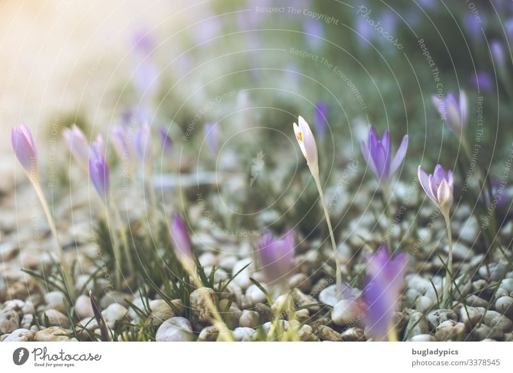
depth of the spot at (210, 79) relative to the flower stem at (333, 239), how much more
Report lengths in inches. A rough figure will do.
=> 9 inches.
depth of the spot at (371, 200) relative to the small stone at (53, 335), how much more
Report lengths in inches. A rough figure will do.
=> 3 inches.
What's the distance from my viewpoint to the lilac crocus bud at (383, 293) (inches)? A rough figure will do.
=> Maybe 18 inches.
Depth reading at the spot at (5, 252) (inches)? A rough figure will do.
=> That's 21 inches.
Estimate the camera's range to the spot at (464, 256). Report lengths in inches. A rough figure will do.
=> I'd estimate 19 inches.
